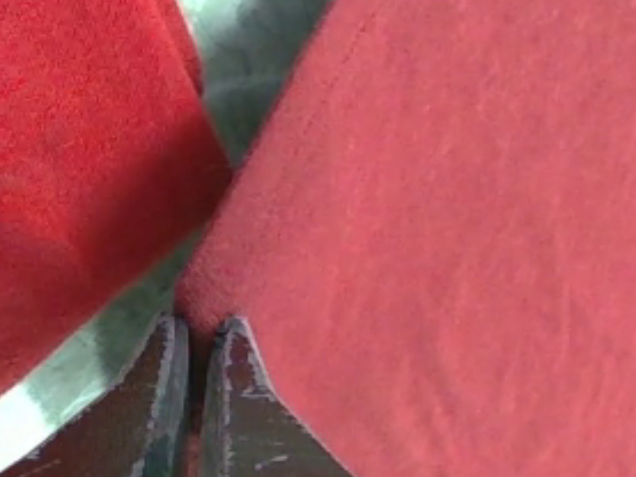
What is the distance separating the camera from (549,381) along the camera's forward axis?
0.36 meters

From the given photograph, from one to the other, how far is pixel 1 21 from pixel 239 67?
72 mm

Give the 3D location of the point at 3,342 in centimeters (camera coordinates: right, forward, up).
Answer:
(-5.8, 16.3, -1.9)

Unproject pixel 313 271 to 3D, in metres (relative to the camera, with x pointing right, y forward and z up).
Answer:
(-0.001, 0.215, -0.008)

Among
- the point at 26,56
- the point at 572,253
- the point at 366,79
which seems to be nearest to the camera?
the point at 26,56

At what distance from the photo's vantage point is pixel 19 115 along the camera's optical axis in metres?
0.15

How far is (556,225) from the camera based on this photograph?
317 millimetres

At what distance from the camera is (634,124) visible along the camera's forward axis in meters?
0.33

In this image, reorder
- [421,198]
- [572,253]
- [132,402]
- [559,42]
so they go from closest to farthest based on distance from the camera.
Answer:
1. [132,402]
2. [421,198]
3. [559,42]
4. [572,253]

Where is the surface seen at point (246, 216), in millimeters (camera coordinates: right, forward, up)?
(-15, 186, 5)

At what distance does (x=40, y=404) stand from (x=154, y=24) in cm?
9.5

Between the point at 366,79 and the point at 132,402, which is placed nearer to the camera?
the point at 132,402

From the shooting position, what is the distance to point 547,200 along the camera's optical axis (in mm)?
304

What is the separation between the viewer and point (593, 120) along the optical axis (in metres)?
0.30

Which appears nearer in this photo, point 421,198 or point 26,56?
point 26,56

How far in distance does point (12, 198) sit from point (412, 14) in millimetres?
109

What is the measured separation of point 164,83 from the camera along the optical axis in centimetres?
16.7

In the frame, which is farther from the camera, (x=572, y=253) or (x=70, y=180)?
(x=572, y=253)

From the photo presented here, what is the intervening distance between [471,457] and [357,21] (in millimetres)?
189

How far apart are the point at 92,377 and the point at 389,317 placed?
0.09 metres

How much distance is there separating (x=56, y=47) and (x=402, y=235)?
0.12 metres

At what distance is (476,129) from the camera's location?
0.26m

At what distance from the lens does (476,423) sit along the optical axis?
0.33 metres
